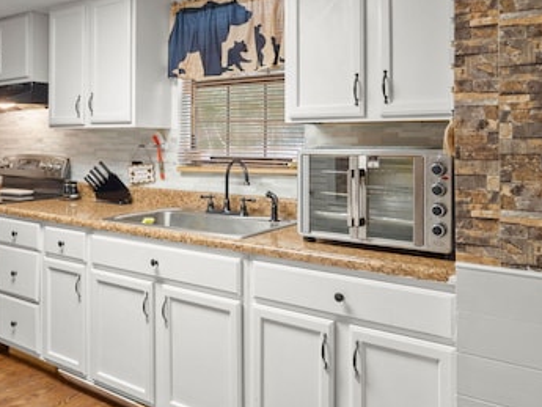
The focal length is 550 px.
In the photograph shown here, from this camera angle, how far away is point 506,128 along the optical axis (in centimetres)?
163

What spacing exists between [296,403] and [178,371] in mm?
587

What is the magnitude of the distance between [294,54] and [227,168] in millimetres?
838

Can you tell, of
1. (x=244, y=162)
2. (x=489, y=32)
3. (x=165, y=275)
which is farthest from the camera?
(x=244, y=162)

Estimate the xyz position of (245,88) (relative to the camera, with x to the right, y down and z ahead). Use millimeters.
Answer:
(-147, -657, 3082)

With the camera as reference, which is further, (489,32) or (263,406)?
(263,406)

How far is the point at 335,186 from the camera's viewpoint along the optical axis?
2233 mm

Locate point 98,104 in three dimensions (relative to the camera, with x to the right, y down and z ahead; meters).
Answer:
(-1.05, -0.60, 3.17)

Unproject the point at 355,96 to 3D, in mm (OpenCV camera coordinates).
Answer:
(343, -443, 2275)

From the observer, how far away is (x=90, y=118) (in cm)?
322

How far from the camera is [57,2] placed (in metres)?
3.21

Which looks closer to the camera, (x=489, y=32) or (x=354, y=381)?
(x=489, y=32)

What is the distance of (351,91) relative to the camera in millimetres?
2287

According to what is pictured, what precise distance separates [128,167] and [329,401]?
2.05m

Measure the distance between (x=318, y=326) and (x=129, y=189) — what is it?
184 centimetres

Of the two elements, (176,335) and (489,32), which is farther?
(176,335)

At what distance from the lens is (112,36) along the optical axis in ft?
10.1

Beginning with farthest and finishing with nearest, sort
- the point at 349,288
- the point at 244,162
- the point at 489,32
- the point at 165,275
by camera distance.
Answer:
the point at 244,162
the point at 165,275
the point at 349,288
the point at 489,32

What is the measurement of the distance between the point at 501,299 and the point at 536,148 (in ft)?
1.45

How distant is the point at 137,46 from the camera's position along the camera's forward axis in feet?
9.84

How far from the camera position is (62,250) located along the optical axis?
2901mm

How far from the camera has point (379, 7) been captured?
218 centimetres

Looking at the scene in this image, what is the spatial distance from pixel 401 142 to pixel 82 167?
229cm
